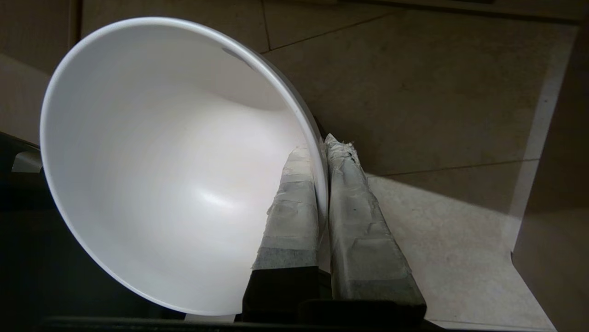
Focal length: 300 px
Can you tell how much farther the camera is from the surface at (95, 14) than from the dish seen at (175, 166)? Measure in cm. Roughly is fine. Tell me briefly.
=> 78 centimetres.
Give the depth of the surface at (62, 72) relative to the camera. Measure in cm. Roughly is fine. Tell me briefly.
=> Maybe 11 centimetres.
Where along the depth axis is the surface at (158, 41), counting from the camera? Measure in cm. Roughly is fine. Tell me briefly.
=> 11 centimetres, roughly.
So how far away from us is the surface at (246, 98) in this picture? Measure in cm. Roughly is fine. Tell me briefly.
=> Close to 14 centimetres.
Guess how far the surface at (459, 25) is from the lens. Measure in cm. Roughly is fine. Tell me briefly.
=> Roughly 57 centimetres.
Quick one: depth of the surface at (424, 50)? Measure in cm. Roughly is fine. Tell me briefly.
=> It's about 60 centimetres away.
